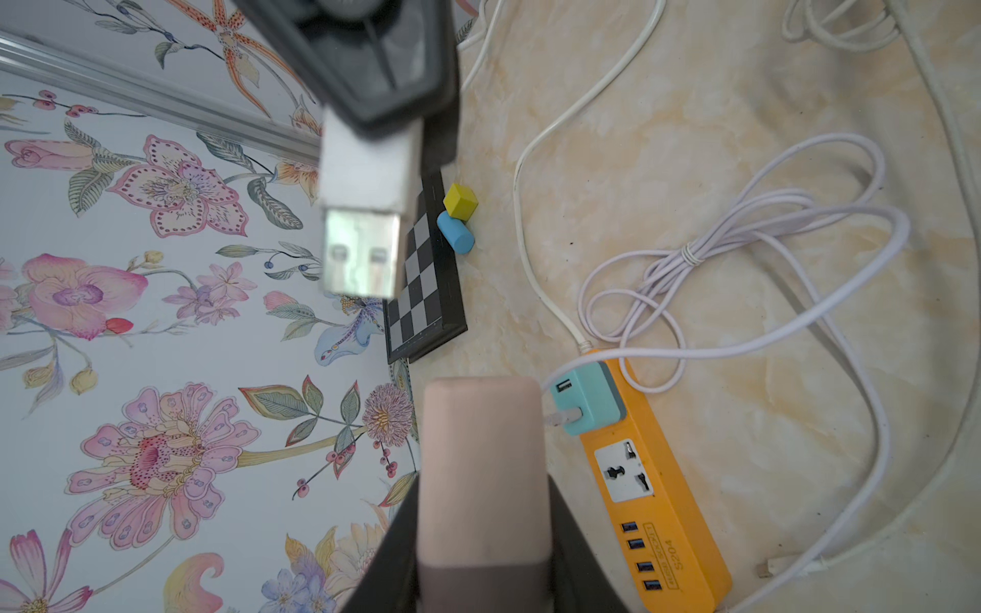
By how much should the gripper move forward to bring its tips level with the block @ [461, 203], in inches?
around 14.8in

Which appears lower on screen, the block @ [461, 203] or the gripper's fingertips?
the gripper's fingertips

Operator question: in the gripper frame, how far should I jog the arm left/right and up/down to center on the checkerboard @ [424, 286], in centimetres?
left by 8.3cm and down by 10.7cm

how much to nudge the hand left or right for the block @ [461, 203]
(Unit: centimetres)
left by 3.0cm

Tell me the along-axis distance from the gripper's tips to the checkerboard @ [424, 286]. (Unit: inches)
around 14.1in

